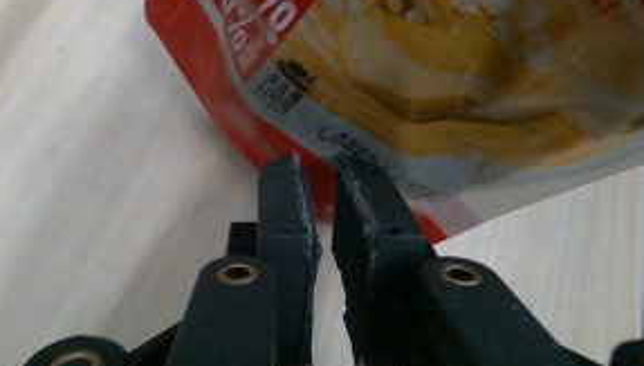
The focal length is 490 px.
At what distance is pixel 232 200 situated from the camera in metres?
0.13

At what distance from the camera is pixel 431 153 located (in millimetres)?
98

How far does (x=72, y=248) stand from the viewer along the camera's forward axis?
0.378 ft

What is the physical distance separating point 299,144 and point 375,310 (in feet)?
0.13

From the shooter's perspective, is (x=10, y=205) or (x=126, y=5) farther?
(x=126, y=5)

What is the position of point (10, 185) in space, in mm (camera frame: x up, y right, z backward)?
(-1, -78, -115)

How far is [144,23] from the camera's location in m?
0.14

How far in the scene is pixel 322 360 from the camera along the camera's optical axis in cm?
12.3

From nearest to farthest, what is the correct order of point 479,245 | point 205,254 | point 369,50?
point 369,50
point 205,254
point 479,245

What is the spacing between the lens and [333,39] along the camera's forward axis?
98 millimetres

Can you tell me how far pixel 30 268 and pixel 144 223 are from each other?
28mm

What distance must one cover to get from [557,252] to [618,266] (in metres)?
0.02

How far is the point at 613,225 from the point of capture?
16.0 cm

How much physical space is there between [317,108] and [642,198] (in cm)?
12.7

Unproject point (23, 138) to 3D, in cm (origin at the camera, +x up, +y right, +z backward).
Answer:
(1.2, -7.8, -12.0)

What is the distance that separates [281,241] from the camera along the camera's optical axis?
2.70 inches

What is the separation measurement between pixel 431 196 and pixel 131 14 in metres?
0.10

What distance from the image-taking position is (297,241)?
6.8 centimetres

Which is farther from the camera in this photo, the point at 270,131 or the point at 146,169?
the point at 146,169

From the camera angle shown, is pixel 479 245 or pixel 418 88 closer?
pixel 418 88

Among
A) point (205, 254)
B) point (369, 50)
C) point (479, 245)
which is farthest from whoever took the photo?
point (479, 245)

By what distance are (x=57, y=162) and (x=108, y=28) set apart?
0.04 metres

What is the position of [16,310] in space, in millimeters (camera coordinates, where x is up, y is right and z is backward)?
(-30, -71, -107)
